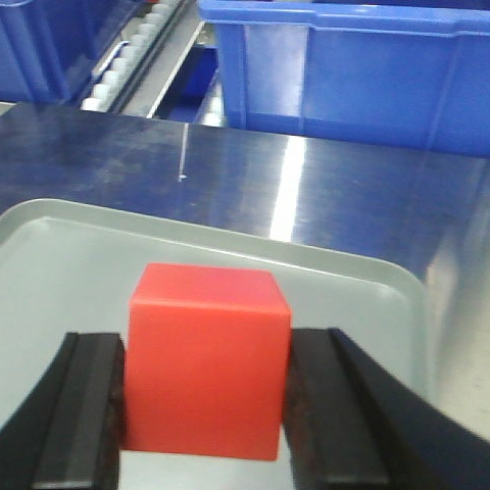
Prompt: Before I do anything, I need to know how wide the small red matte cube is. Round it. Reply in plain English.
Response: The span of the small red matte cube from edge to edge is 3 cm.

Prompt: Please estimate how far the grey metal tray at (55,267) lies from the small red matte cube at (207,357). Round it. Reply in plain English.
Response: As the crow flies, the grey metal tray at (55,267) to the small red matte cube at (207,357) is 31 cm.

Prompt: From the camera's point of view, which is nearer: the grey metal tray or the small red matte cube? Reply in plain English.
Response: Of the grey metal tray and the small red matte cube, nearest the camera position is the small red matte cube.

